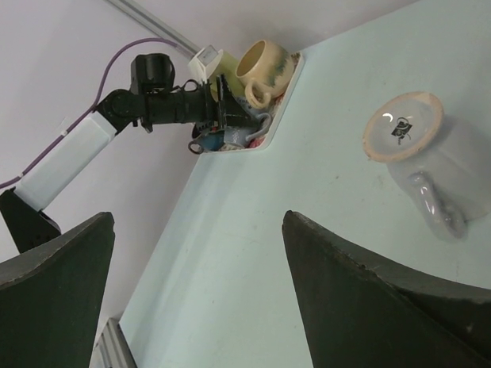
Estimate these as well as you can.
Operator: To give the mug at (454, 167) more sideways clearance from the tan cup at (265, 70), which way should the mug be slid in the image, left or right?
Robot: right
Operator: Should a rope on the mug be pulled rightwards to centre it in the frame?
Robot: no
Operator: Of the statements the mug is nearer or the tan cup is nearer, regarding closeness to the lens, which one holds?
Robot: the mug is nearer
